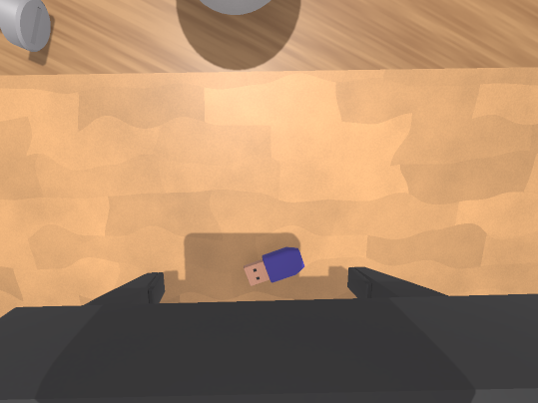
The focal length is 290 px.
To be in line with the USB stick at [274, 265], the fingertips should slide 0.013 meters right.
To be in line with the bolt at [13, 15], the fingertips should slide 0.105 meters left.
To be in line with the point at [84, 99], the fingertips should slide 0.089 meters left.
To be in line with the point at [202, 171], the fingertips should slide 0.028 meters left.
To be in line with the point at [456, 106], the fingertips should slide 0.104 meters right.
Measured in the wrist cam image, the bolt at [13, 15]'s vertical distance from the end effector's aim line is 0.115 meters up.
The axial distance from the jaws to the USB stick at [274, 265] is 0.025 meters.
